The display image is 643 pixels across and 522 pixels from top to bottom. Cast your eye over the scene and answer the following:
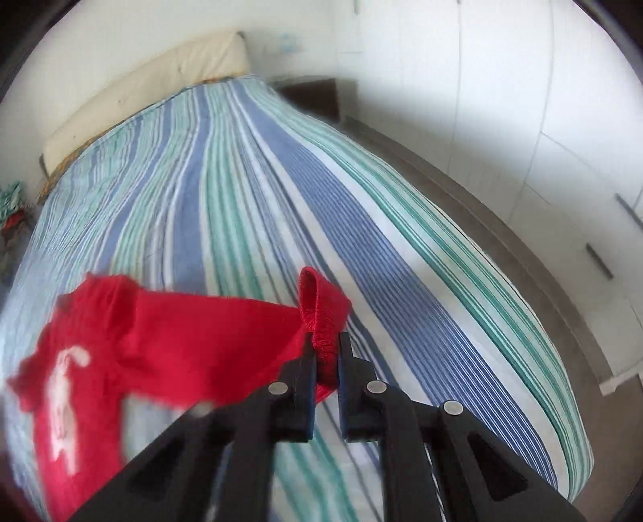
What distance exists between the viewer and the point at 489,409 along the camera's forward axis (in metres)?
0.13

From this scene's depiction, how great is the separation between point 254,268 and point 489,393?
0.828ft

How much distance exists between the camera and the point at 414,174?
3.989 ft

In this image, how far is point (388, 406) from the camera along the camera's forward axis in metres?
0.07

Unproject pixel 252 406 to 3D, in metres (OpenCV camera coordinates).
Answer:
(-0.022, 0.040, 0.066)

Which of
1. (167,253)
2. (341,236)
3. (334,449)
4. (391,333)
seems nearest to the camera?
(334,449)

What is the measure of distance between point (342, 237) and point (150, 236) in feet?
1.08

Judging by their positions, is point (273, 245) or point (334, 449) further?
point (273, 245)

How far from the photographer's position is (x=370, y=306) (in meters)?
0.21

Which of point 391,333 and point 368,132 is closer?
point 391,333

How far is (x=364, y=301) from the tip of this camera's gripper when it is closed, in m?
0.09

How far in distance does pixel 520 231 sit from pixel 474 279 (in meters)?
0.90

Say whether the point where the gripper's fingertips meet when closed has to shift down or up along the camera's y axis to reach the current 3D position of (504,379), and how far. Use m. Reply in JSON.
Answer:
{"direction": "down", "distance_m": 0.040}

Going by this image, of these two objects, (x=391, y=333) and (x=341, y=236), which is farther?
(x=341, y=236)

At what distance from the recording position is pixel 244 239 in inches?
11.47

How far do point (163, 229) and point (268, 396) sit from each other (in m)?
0.39

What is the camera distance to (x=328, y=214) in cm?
27.7

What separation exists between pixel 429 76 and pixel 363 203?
113.2 centimetres

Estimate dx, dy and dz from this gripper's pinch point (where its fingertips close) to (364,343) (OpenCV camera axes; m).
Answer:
(0.030, 0.018, 0.066)

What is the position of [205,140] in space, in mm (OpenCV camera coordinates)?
(-371, -418, 614)

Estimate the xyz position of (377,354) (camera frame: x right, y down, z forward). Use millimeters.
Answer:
(41, 62, 187)

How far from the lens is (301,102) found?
1300 millimetres

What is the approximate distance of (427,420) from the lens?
65mm

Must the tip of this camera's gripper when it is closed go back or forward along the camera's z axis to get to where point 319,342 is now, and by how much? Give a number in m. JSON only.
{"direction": "back", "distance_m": 0.023}

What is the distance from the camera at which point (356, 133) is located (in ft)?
5.41

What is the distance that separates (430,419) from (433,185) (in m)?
1.30

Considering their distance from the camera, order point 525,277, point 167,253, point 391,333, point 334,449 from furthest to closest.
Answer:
point 525,277, point 167,253, point 391,333, point 334,449
